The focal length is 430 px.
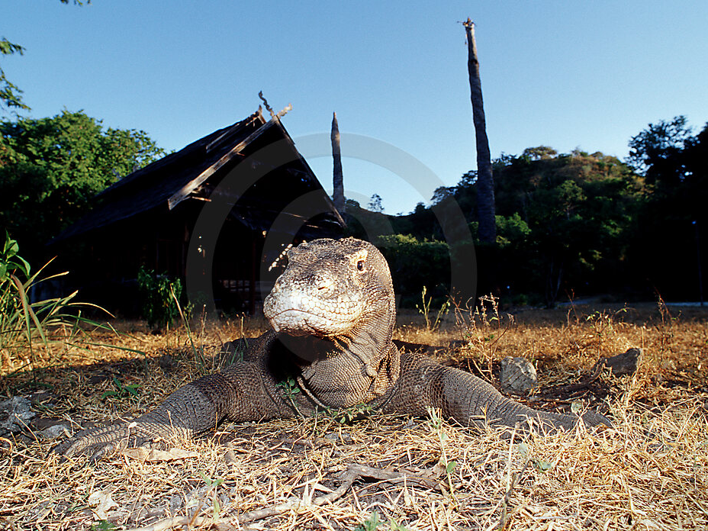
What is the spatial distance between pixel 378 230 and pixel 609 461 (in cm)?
1839

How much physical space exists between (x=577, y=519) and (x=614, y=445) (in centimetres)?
60

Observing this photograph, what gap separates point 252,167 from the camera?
12.4 meters

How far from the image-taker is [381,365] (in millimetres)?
2595

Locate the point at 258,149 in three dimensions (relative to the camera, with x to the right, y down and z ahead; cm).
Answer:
(-291, -349, 1276)

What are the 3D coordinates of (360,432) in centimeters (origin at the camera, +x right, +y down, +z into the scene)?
(3, 89, 228)

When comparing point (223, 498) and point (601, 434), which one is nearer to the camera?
point (223, 498)

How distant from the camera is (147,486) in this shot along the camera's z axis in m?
1.60

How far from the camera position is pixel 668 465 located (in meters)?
1.66

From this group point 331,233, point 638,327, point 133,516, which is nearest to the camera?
point 133,516

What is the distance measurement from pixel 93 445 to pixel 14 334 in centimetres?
257

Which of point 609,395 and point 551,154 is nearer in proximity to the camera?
point 609,395

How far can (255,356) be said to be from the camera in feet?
9.31

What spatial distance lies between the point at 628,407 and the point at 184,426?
2.42 m

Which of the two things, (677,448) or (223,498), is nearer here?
(223,498)

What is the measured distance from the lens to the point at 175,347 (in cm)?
490

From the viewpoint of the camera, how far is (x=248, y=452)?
2.02 meters

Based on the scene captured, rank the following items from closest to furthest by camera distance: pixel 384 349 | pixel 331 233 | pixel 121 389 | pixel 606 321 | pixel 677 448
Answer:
pixel 677 448 < pixel 384 349 < pixel 121 389 < pixel 606 321 < pixel 331 233

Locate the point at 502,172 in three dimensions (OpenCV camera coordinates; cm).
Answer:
(1326, -841, 3902)

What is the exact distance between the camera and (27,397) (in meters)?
3.06

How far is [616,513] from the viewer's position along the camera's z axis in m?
1.41

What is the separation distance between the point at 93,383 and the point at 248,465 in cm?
242

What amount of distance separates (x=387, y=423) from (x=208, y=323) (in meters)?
5.60
